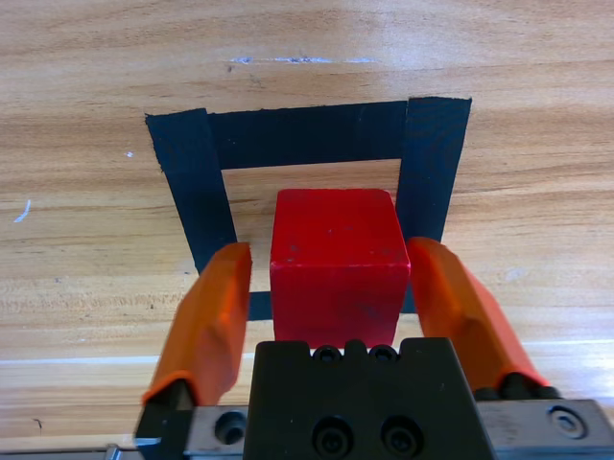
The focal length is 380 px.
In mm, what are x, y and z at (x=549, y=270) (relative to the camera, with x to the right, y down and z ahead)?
(106, 16, 163)

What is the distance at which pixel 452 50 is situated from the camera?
0.352ft

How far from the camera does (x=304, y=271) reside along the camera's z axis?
108 millimetres

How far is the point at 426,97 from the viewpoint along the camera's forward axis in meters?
0.116

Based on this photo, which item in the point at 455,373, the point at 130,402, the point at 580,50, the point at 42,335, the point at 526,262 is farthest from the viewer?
the point at 130,402

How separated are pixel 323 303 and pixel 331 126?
2.21 inches

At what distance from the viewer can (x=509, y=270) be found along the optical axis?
163mm

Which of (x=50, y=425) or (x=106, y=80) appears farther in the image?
(x=50, y=425)

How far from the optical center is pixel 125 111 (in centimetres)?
11.8

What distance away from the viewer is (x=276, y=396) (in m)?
0.065

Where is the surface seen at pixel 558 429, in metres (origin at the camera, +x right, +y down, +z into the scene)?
(0.047, 0.036, 0.069)

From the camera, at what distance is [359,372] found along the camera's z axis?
0.069 m

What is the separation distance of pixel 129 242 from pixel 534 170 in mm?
156

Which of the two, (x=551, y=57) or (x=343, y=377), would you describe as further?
(x=551, y=57)

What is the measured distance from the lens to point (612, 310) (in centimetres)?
18.0

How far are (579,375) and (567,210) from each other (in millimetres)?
130

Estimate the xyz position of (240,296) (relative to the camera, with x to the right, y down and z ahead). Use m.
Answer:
(-0.021, 0.021, 0.123)

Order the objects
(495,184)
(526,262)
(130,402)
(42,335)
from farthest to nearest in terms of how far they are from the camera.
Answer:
(130,402), (42,335), (526,262), (495,184)

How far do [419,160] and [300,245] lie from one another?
5.2cm

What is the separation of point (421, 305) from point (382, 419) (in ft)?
0.235

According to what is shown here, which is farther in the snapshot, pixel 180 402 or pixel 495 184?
pixel 495 184

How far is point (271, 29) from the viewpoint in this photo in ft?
0.341

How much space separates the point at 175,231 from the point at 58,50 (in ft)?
0.227
